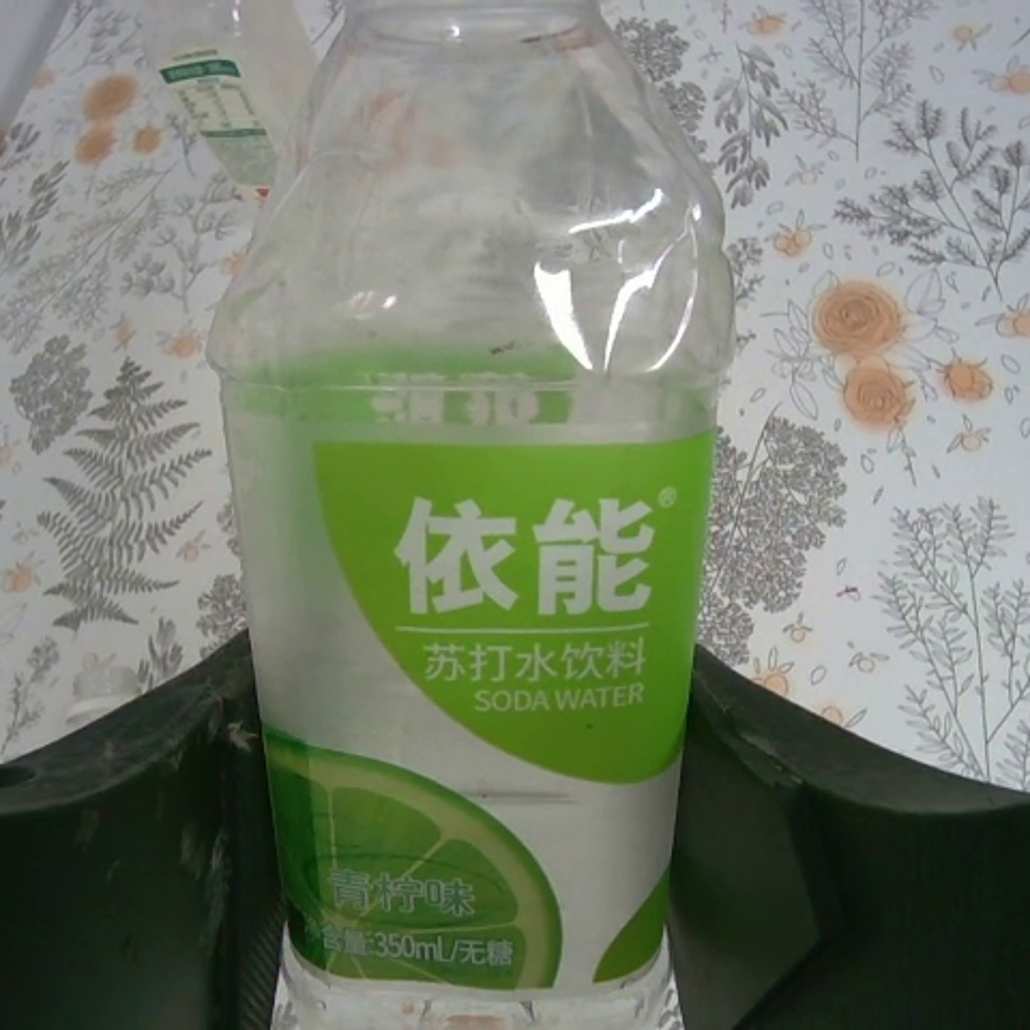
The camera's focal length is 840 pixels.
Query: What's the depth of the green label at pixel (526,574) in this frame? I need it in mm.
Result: Around 85 millimetres.
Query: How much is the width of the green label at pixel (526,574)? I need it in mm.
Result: About 37 millimetres, judging by the image.
